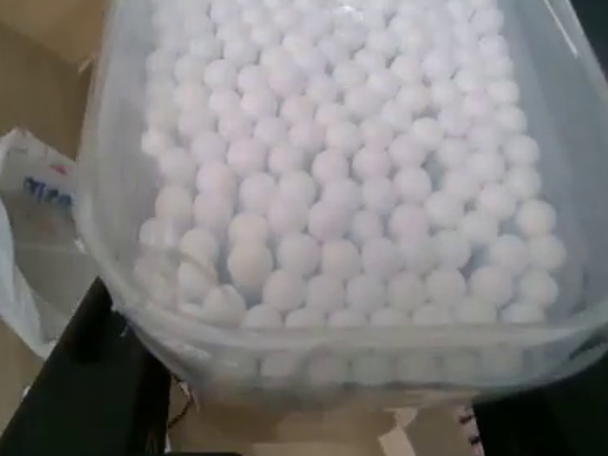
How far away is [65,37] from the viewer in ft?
2.87

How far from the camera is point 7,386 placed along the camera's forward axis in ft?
1.51

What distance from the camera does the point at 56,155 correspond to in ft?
2.01

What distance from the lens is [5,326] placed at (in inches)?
19.44

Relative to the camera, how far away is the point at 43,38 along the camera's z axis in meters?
0.86

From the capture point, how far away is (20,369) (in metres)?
0.48
